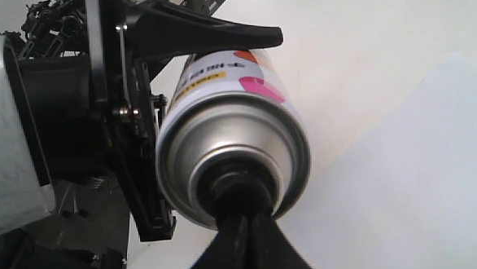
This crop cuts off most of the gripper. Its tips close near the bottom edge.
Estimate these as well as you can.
Prompt: What move in the plane perpendicular to the gripper's axis makes the tool tip face the black nozzle near (x=237, y=187) head-on? Roughly is fine.
Response: left by 0 cm, up by 2 cm

Prompt: Tell me how much farther the gripper must advance to line up with the dome near (x=228, y=147). Roughly is fine.
Response: 2 cm

Prompt: What is the forward (approach-axis) distance from the jaw tips to the black nozzle near (x=237, y=187)? Roughly is fine.
Response: 1 cm

Prompt: on the wrist cam picture how far up or down is the dome near (x=228, y=147) from where the fingers aim
Roughly is fine.
Response: up by 3 cm

